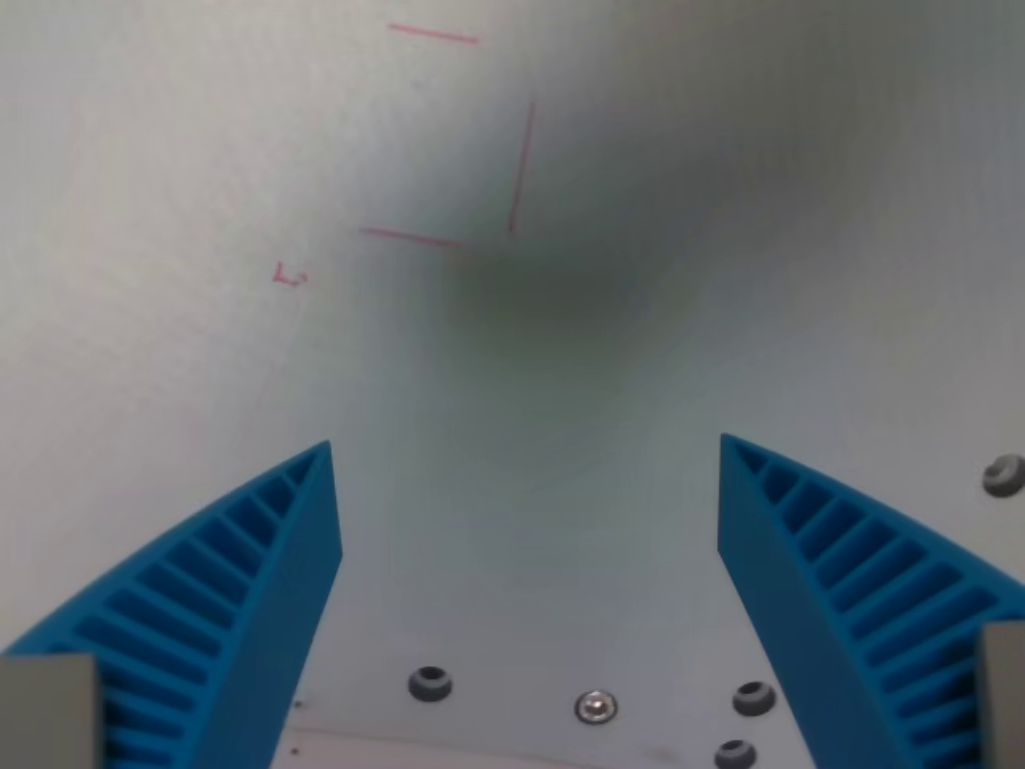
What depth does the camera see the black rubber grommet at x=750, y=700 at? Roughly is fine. 41 cm
